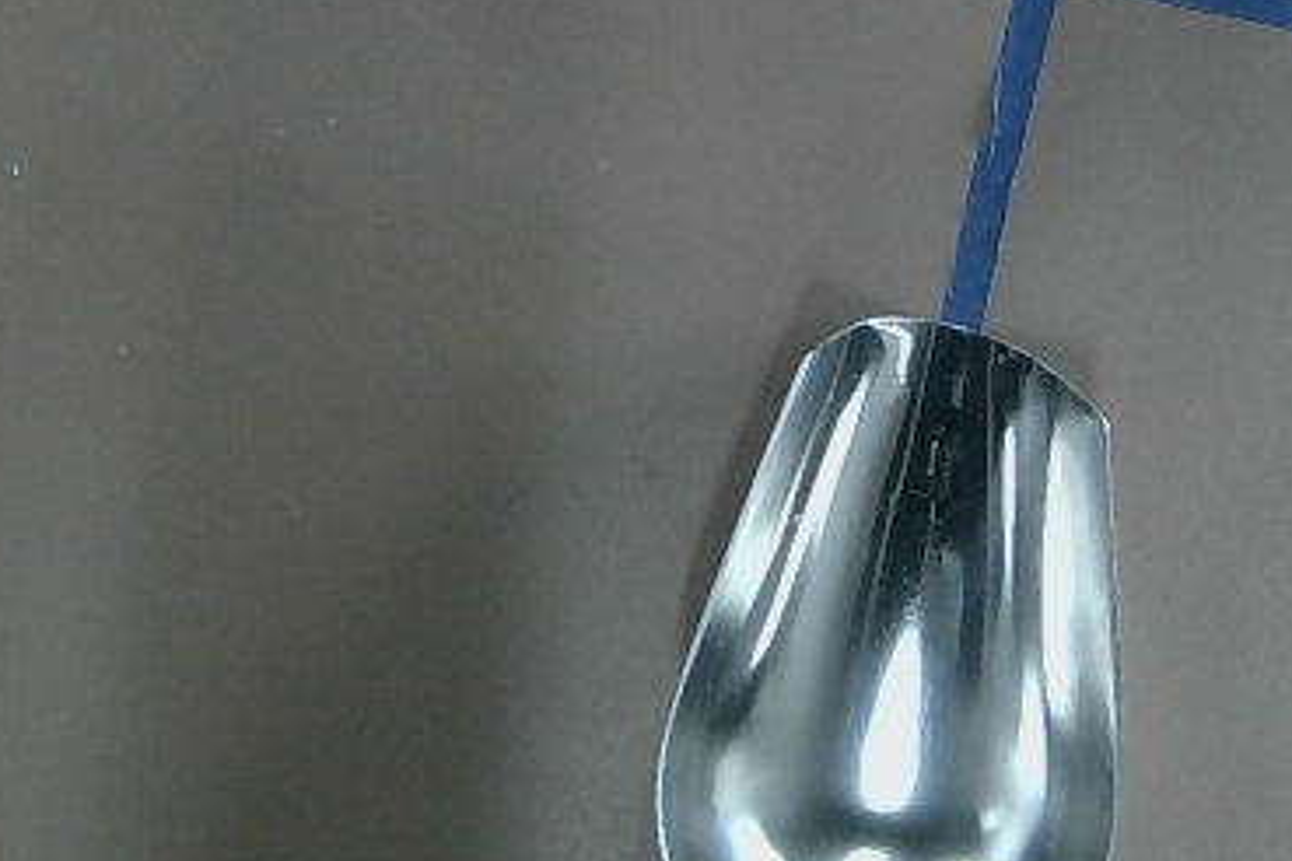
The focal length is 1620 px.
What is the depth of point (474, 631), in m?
0.37
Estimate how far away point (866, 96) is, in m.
0.38
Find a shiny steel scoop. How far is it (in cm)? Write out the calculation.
Location: (891, 747)
Opposite edges: (681, 691), (1115, 691)
Span in pixels = 1115 − 681 = 434 px
Physical span ≈ 9.6 cm
Distance = focal length × physical span / span in pixels = 1620 × 9.6 / 434 = 35.8 cm
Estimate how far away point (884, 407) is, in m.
0.36
